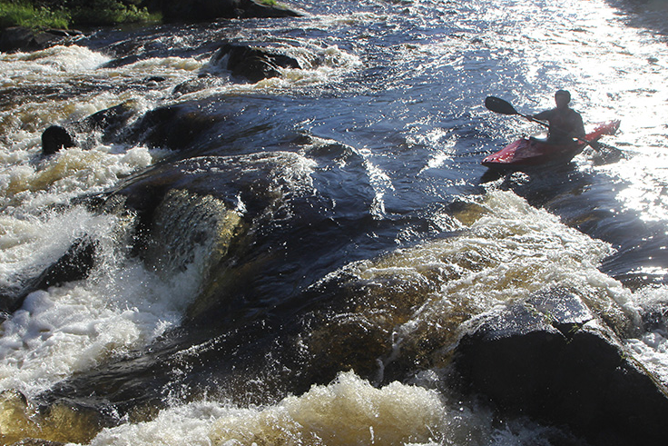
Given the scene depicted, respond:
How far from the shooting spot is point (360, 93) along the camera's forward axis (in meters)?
11.8

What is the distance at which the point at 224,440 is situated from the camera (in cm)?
337

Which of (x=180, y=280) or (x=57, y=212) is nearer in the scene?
(x=180, y=280)

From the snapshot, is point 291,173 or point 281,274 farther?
point 291,173

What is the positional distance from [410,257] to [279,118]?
5.20 meters

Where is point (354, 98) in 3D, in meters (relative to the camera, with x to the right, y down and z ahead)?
(0.40, -2.48, 11.34)

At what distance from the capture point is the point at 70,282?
217 inches

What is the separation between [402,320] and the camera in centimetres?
430

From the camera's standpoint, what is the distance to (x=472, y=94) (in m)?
11.8

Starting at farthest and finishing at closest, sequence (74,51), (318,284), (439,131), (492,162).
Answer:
(74,51) > (439,131) > (492,162) > (318,284)

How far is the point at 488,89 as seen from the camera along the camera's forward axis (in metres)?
12.1

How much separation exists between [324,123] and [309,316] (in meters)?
5.73

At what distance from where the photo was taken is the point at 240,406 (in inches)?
147

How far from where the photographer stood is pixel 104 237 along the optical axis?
19.5ft

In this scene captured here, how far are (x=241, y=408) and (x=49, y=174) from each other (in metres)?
5.62

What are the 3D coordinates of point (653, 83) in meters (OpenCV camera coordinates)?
(6.72, -2.93, 12.20)

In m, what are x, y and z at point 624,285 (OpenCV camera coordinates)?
(2.51, 0.55, 4.92)

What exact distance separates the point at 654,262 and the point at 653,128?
5.15 meters

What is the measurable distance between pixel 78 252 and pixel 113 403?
247cm

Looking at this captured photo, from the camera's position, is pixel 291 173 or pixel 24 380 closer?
pixel 24 380

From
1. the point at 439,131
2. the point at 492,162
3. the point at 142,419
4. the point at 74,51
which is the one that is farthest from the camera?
the point at 74,51

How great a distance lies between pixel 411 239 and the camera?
18.6 ft

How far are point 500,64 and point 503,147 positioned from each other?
6.25 metres
